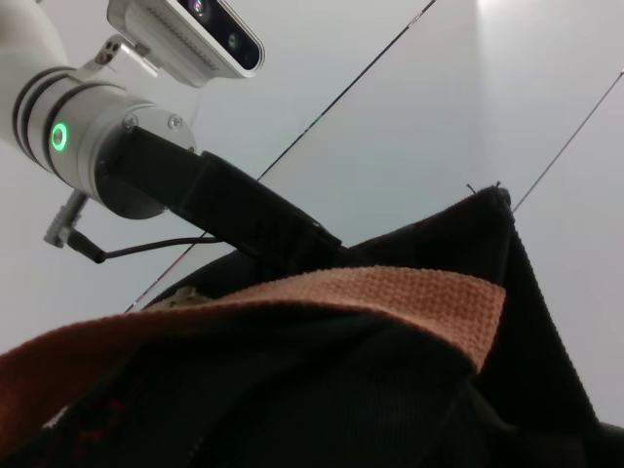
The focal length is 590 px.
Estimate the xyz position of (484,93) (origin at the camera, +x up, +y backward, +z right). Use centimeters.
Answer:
(21.0, -87.7, 24.4)

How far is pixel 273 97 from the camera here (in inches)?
35.73

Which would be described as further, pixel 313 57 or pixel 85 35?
pixel 313 57

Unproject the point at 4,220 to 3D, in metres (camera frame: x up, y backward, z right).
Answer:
(0.018, -0.724, -0.382)

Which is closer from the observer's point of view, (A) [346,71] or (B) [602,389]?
(B) [602,389]

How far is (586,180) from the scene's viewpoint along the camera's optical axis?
775 mm

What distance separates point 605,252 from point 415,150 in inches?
11.33

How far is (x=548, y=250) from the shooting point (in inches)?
29.47

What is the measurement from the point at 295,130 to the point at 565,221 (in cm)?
42.7

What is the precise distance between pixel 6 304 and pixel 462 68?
721mm

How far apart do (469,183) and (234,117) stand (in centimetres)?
35.5

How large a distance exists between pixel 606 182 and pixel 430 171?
0.226m

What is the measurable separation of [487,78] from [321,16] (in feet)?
0.879

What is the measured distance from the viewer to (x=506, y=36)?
911mm

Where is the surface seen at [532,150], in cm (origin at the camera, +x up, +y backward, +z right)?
(11.7, -81.5, 29.4)

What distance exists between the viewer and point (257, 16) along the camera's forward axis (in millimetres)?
846

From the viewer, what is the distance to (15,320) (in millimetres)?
774

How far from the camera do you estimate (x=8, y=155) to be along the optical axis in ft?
2.300

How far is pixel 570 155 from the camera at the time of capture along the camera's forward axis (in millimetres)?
796

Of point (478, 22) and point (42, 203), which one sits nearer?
point (42, 203)

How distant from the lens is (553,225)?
76.0 cm
